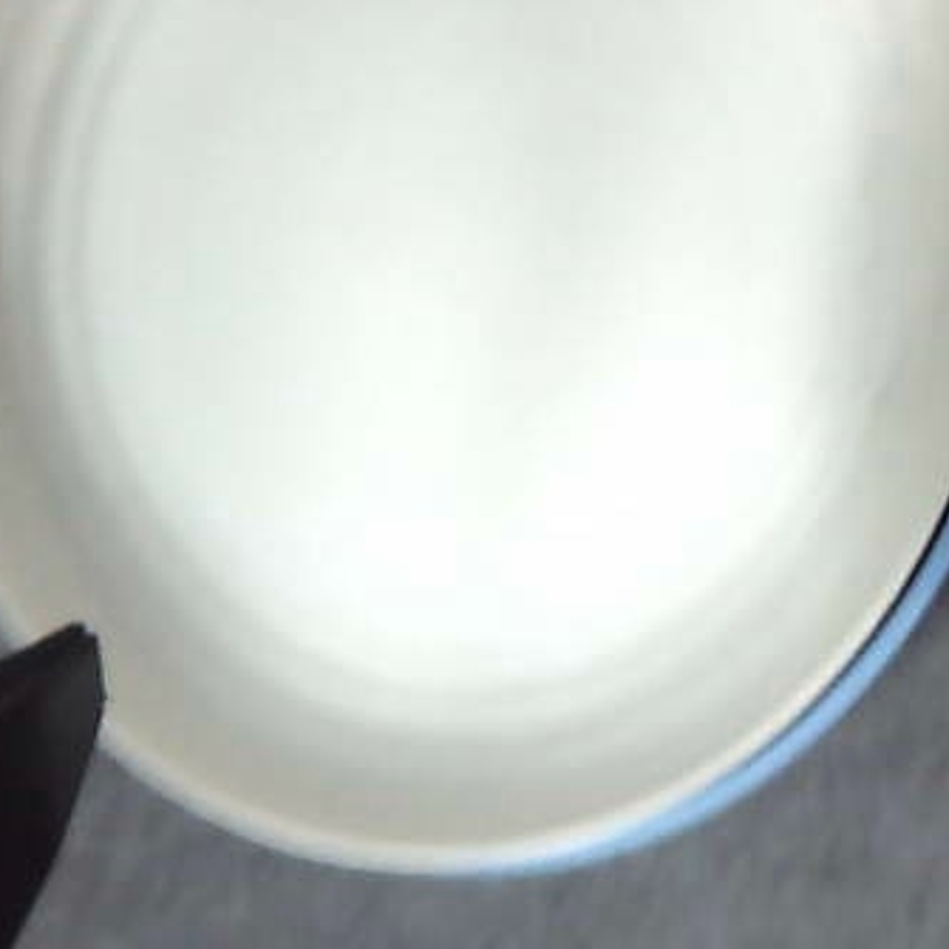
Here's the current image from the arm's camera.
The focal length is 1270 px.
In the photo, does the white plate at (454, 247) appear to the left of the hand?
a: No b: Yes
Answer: b
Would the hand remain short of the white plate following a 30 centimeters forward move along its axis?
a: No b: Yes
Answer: a
